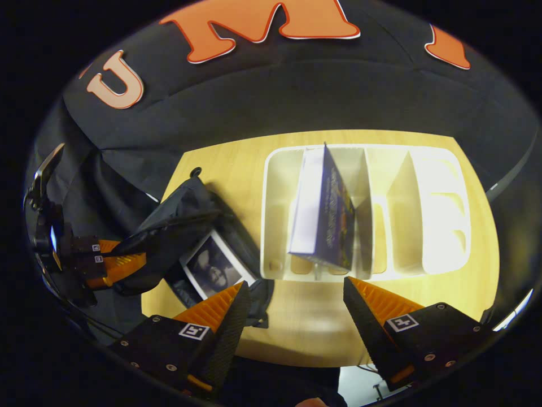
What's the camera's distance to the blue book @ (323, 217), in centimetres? 17.7 centimetres
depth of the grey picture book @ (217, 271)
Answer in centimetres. 36.8 centimetres
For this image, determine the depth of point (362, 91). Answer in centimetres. 32.2 centimetres
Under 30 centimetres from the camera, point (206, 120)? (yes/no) no
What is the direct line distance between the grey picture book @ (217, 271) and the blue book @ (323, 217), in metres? 0.302 metres
